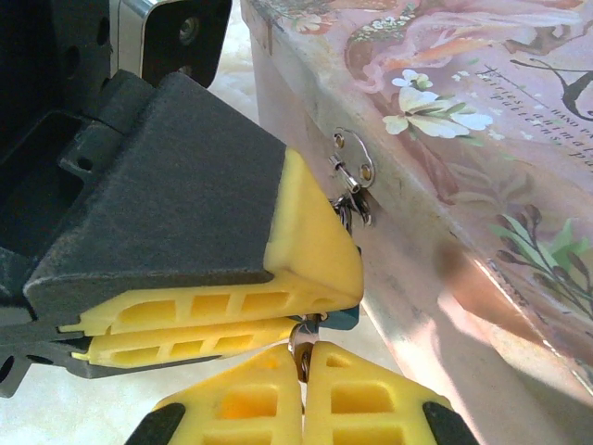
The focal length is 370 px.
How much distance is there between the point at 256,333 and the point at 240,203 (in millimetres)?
40

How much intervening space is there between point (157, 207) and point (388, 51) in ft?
0.349

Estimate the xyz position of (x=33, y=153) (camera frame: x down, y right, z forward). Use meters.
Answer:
(-0.015, -0.052, 0.072)

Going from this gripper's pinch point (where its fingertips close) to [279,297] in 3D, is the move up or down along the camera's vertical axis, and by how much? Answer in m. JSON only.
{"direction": "up", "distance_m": 0.019}

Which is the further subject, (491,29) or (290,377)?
(491,29)

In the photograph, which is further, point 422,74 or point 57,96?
point 422,74

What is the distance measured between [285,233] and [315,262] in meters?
0.010

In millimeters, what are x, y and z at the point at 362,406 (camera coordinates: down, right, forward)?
(36, 13, 73)

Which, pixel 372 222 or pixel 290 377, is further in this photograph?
pixel 372 222

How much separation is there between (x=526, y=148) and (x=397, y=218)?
0.040 metres

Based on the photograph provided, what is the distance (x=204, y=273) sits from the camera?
6.3 centimetres

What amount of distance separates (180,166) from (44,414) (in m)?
0.129

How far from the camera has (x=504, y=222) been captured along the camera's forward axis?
84mm

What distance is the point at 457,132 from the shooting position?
0.104 meters

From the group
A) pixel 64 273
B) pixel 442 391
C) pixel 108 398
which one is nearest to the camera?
pixel 64 273

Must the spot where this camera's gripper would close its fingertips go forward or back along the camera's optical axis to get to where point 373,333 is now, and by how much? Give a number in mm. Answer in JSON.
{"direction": "forward", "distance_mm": 62}

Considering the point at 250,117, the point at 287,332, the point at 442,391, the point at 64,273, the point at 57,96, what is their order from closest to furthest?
the point at 64,273 → the point at 57,96 → the point at 287,332 → the point at 442,391 → the point at 250,117

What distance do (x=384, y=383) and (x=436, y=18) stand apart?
5.68 inches

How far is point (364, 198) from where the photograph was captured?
0.118 meters

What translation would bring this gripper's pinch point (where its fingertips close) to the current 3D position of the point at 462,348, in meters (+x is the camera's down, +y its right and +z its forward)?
(-0.003, 0.044, 0.004)

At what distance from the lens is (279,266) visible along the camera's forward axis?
0.230 feet

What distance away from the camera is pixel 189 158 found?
0.074 m

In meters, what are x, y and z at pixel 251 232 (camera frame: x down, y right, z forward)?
(0.001, -0.009, 0.071)

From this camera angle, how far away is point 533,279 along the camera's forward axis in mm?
74

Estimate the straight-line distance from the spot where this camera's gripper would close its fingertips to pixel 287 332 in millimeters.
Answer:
10

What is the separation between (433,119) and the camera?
108 millimetres

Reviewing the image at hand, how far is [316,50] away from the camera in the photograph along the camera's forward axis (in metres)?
0.131
